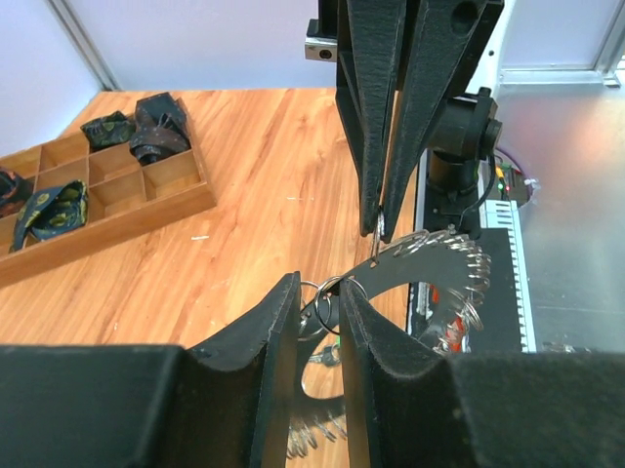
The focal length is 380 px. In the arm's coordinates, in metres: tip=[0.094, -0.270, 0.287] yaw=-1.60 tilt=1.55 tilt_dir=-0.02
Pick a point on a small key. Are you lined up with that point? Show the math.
Small key: at (328, 356)
Where the gripper would land if lowered vertically: (362, 436)
Error right in the picture: about -0.033 m
Error up in the picture: about 0.079 m
Picture right, in the arm's axes = (cos(yaw), sin(yaw)) = (cos(-1.60), sin(-1.60)) = (-0.029, -1.000)
Picture up, in the arm's axes = (-sin(yaw), cos(yaw)) = (1.000, -0.029)
Move = error right * picture right + error up * picture up = -0.033 * (-0.029, -1.000) + 0.079 * (1.000, -0.029) = (0.080, 0.031) m
Goal = tip + move = (0.094, -0.270) + (0.080, 0.031) = (0.174, -0.239) m
Distance to move = sqrt(0.080^2 + 0.031^2) = 0.086 m
Lined up (within 0.02 m)? 0.086 >= 0.02, so no
